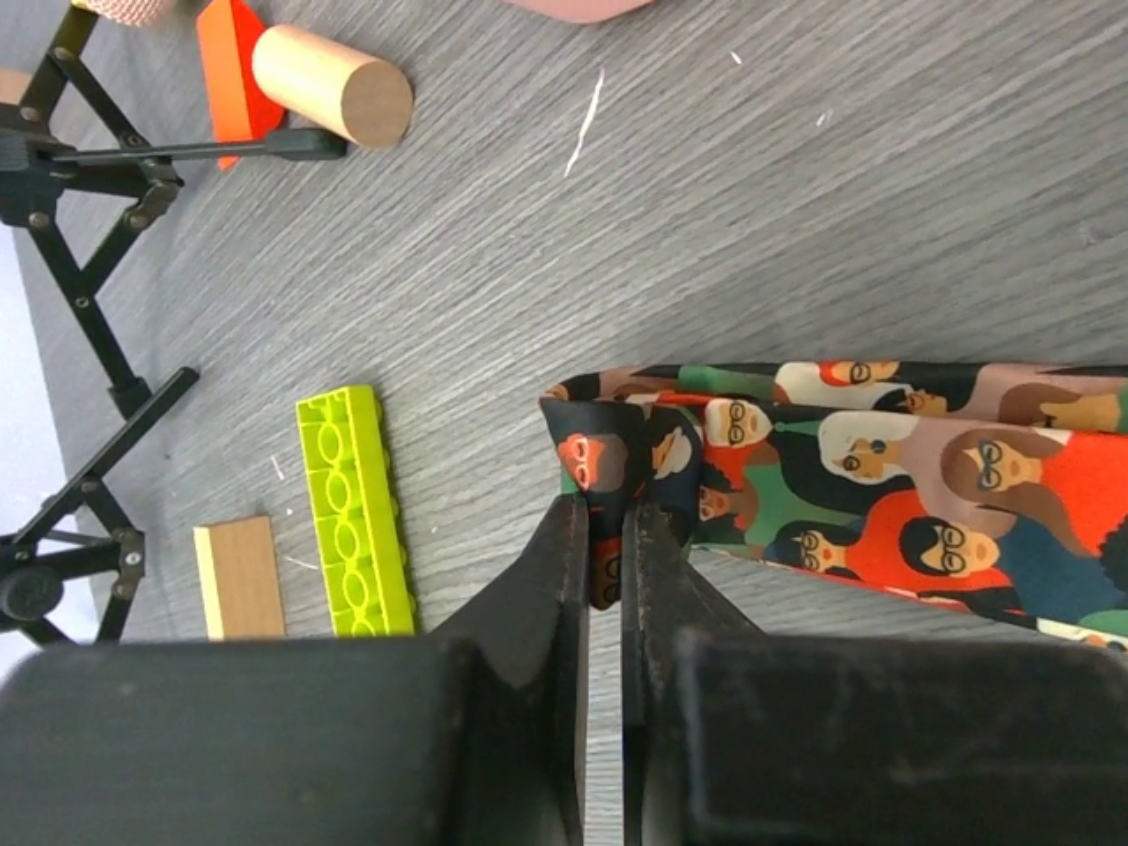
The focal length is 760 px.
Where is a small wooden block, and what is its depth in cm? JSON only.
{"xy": [233, 545], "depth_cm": 28.9}
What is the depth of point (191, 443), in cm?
33.9
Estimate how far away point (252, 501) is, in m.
0.309
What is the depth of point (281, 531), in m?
0.297
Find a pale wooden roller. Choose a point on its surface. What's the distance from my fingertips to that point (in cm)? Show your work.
Where the fingertips would meet: pixel (598, 518), depth ≈ 14.9 cm
Pale wooden roller: pixel (332, 83), depth ≈ 20.9 cm
Ahead = object depth − fingertip depth = 20.9 − 14.9 = 6.0 cm
Right of the fingertips ≈ -7.5 cm
Down from the fingertips ≈ -11.2 cm
Straight-line distance = √(ahead² + right² + down²) = √(6.0² + (-7.5)² + (-11.2)²) = 14.8 cm
